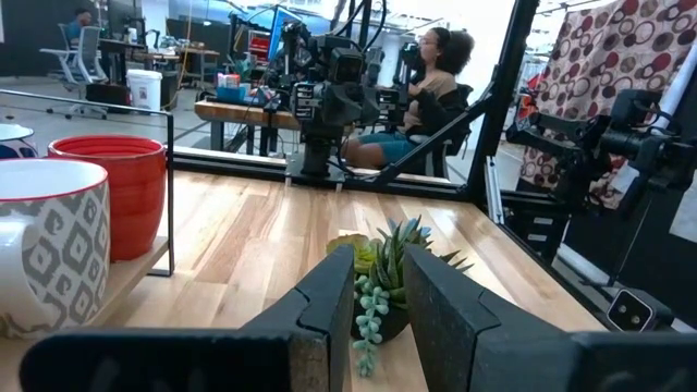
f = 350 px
Operator: The small potted succulent at (381, 315): nearer than 90 mm to the end effector's fingertips?
Robot: no
Operator: Is the red mug at (144, 190) right of the gripper or left of it?
Robot: left
Operator: What lateral offset separates the grey-patterned white mug at (54, 190) from the gripper's fingertips, in mm?
Robot: 200 to the left
Operator: How much approach distance remains between the fingertips and the red mug at (144, 190), in mm?
Robot: 196
Operator: How much reach is still needed along the approach axis to get level with the grey-patterned white mug at (54, 190), in mm?
Robot: 115
